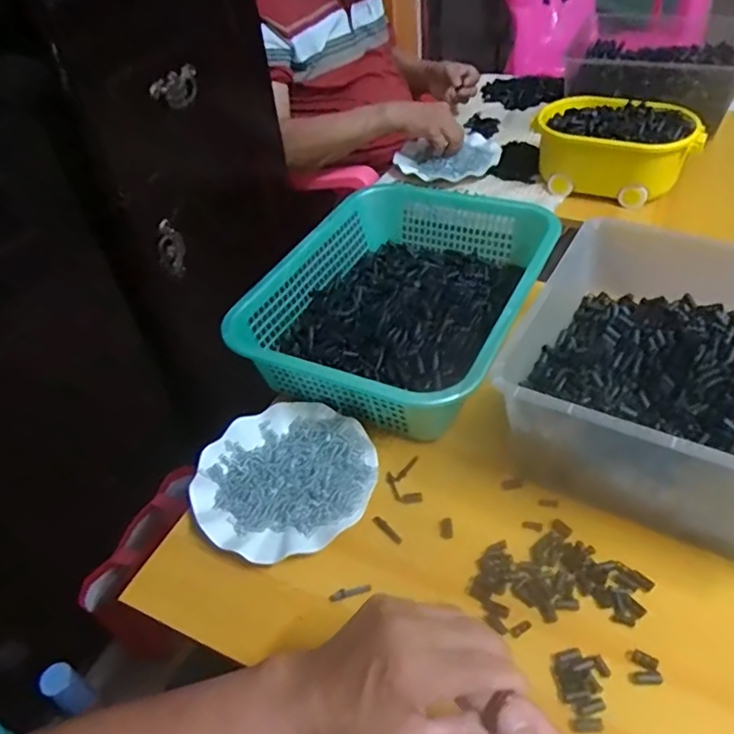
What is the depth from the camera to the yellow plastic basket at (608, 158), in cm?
97.9
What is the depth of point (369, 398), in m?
0.70
